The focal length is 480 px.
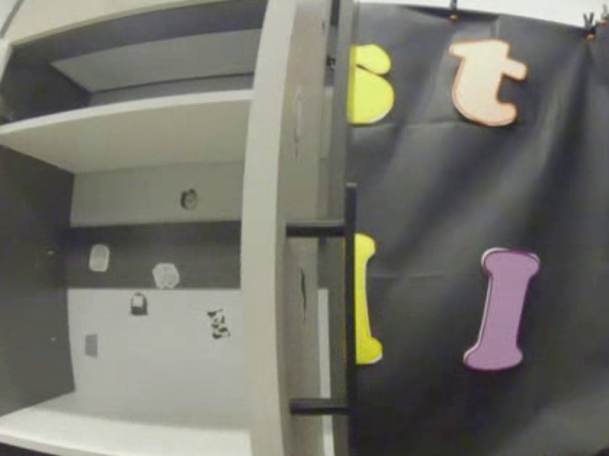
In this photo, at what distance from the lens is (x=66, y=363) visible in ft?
2.484

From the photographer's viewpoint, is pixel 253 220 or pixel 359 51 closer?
pixel 253 220

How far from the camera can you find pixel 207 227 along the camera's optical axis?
797mm

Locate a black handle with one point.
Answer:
(349, 294)

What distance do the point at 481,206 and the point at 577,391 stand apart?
0.567 m

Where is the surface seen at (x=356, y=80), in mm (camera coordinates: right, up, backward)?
(110, 407, -1075)

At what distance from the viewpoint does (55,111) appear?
71.0cm

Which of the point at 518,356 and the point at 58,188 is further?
the point at 518,356

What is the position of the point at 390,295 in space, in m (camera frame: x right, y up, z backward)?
(0.189, -0.170, -1.007)

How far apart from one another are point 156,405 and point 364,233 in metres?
0.603

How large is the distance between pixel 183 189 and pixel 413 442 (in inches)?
31.96

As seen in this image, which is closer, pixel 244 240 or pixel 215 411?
pixel 244 240

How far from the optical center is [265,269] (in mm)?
213

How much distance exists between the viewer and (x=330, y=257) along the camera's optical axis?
440 mm

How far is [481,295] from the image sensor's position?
978 millimetres

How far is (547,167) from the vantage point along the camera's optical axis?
0.984m

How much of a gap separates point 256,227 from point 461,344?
0.896 m

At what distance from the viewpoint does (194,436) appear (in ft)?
1.930
